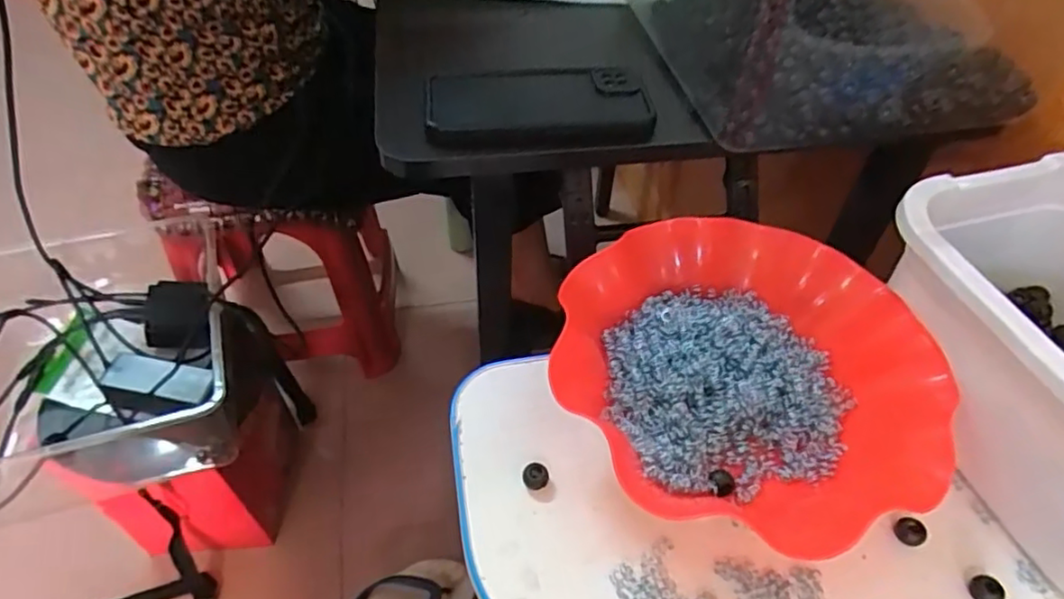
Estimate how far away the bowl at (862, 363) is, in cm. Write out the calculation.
Opposite edges: (550, 389), (958, 389)
Real span: about 25.7 cm
Span in the image = 958 - 550 = 408 px
Focal length: about 620 px
Distance from the camera = focal length * real span / span in the image = 620 * 25.7 / 408 = 39.1 cm
